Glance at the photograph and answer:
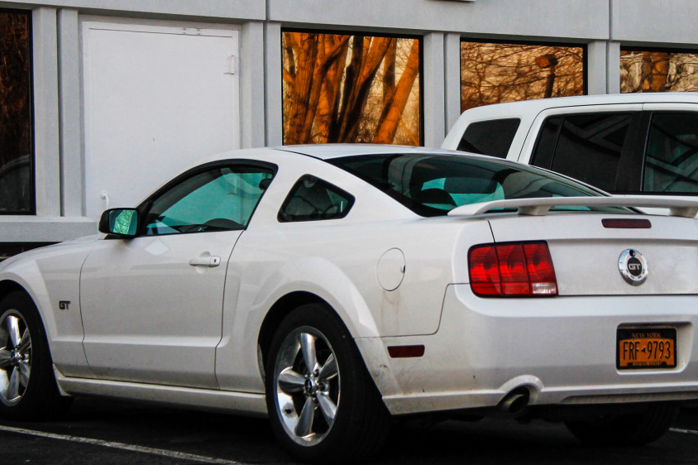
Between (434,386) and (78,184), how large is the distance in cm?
638

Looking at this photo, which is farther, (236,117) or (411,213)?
(236,117)

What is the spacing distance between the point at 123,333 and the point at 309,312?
5.18 ft

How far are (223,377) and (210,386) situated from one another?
0.15 meters

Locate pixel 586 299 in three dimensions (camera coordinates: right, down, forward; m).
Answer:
(0.98, 0.28, 5.91)

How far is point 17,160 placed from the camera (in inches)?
454

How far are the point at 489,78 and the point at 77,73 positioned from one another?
4.08 m

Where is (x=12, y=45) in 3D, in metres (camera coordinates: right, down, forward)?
(-2.68, -1.49, 11.59)

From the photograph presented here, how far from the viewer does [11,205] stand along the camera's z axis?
1149cm

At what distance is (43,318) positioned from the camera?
8227 mm

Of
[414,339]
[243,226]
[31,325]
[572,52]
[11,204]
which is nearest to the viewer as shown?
[414,339]

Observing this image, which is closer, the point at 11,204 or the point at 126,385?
the point at 126,385

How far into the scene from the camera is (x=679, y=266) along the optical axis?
20.3 feet

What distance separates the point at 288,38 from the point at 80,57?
1977 millimetres

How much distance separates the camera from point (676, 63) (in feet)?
47.6

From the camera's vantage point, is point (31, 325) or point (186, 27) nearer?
point (31, 325)

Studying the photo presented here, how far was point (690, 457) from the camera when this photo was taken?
6.71m

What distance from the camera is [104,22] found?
1195cm

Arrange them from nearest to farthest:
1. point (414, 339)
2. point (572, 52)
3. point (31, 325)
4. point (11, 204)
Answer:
1. point (414, 339)
2. point (31, 325)
3. point (11, 204)
4. point (572, 52)

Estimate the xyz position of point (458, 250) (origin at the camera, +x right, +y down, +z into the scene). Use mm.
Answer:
(438, 71, 5777)

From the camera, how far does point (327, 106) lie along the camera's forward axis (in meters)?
13.0

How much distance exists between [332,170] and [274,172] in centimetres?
46

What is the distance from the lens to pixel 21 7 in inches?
455
